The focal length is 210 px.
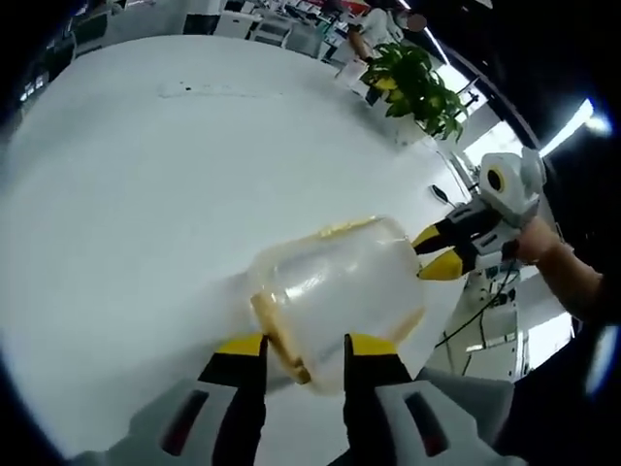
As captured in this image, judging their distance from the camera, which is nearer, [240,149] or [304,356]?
[304,356]

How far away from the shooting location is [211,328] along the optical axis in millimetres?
149

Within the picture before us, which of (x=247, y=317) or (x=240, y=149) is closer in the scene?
(x=247, y=317)

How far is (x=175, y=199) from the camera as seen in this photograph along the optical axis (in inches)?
6.96

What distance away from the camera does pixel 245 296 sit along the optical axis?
17.6 centimetres

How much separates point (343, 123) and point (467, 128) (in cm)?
560.8

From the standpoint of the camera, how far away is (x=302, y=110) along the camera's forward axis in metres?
0.38

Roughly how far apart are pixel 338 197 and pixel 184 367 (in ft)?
0.94

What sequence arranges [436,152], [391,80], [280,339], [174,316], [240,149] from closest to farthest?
[280,339] → [174,316] → [240,149] → [391,80] → [436,152]

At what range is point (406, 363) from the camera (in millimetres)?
232

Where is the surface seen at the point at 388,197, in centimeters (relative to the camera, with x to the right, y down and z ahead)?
(16.3, -8.6, 38.6)

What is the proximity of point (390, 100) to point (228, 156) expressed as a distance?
484mm

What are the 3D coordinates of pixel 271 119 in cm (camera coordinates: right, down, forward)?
(-6.4, -20.9, 31.0)

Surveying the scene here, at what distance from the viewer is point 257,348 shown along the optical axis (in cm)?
9.0

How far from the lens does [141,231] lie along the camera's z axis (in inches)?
5.77

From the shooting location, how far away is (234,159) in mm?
235

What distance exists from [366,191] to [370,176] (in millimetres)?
59
